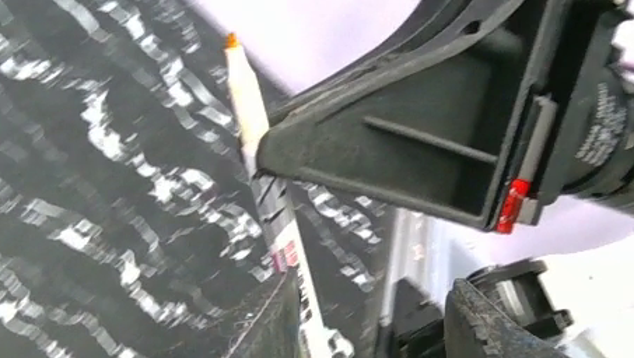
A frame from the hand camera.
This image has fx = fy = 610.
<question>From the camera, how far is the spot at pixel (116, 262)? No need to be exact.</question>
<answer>15 inches</answer>
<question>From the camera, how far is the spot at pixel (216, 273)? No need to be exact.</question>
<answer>17 inches</answer>
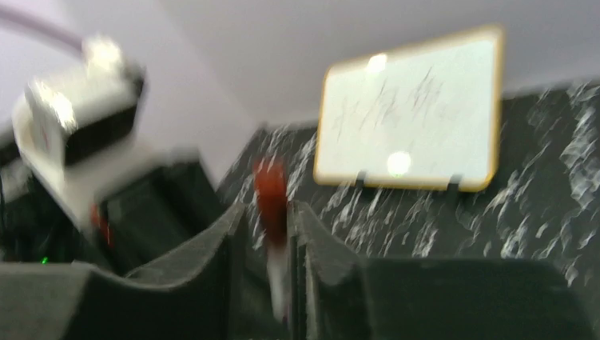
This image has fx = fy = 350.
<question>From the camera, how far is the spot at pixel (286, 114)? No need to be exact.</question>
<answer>36 inches</answer>
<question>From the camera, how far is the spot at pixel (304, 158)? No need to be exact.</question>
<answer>29 inches</answer>
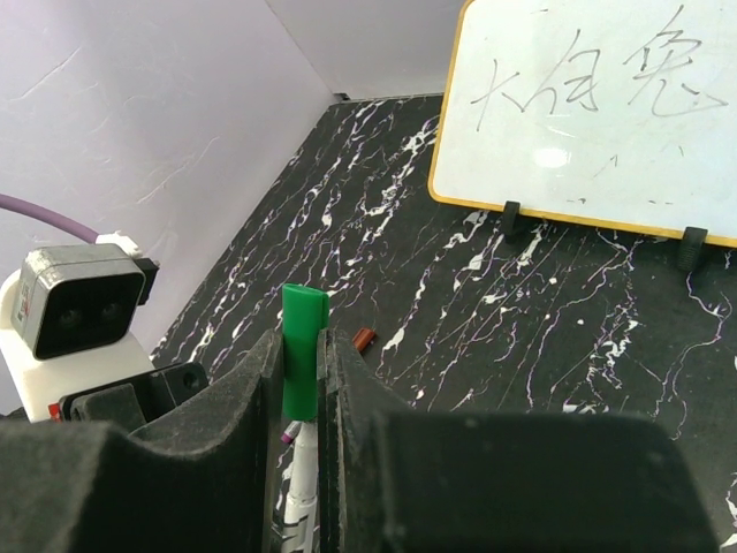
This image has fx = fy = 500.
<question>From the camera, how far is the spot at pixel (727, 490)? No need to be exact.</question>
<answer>12 inches</answer>
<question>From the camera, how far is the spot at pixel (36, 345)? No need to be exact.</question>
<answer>7 inches</answer>
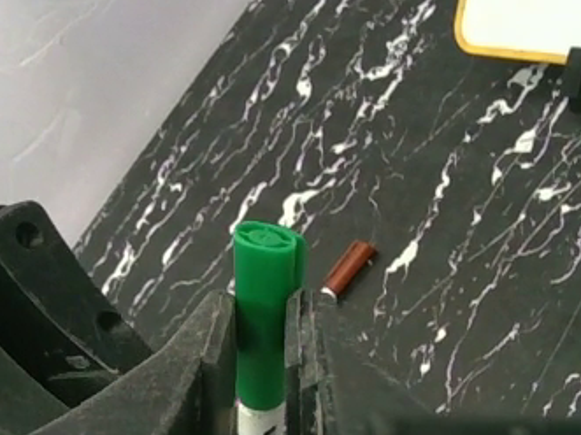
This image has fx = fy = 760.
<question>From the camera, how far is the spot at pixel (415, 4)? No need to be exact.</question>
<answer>26 inches</answer>
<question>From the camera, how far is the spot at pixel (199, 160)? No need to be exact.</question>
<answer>28 inches</answer>
